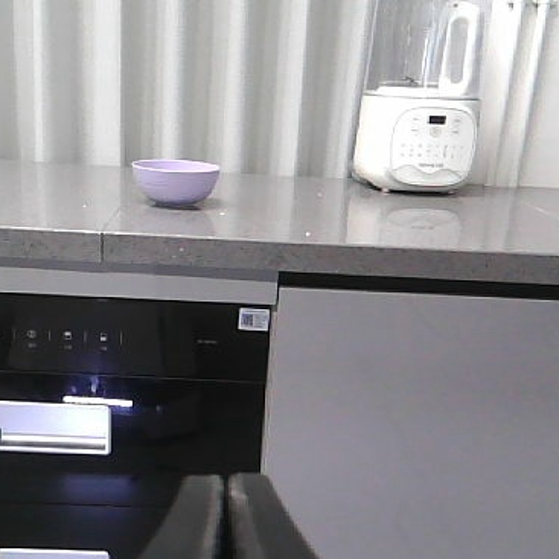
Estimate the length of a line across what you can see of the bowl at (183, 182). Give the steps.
True span ≈ 11.7 cm
Edge pixels: (136, 182), (215, 182)
Apparent span = 215 - 136 = 79 px
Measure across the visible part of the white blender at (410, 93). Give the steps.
True span ≈ 19.6 cm
Edge pixels: (366, 89), (476, 99)
Apparent span = √((476 - 366)² + (99 - 89)²) = 110 px
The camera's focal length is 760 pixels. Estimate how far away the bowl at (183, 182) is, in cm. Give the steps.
Distance from the camera = focal length · true span / apparent span = 760 · 11.7 / 79 = 112.6 cm
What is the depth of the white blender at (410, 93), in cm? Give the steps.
Distance from the camera = focal length · true span / apparent span = 760 · 19.6 / 110 = 135.4 cm
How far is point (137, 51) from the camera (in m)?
1.51
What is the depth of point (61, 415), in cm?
106.1
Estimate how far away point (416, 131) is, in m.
1.33
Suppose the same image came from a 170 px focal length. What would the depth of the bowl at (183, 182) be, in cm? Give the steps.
Distance from the camera = focal length · true span / apparent span = 170 · 11.7 / 79 = 25.2 cm
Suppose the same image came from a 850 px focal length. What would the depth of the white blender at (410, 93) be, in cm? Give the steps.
Distance from the camera = focal length · true span / apparent span = 850 · 19.6 / 110 = 151.5 cm
